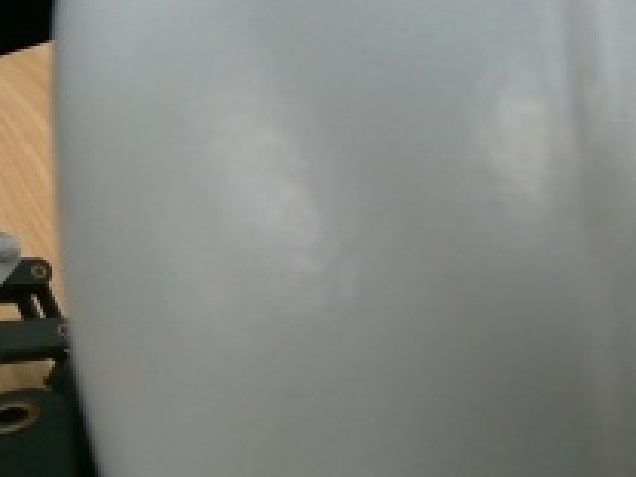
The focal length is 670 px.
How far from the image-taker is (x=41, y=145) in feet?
1.181

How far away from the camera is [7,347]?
21.1 centimetres

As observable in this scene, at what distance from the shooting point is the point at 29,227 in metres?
0.321

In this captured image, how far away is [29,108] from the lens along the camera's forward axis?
380 millimetres
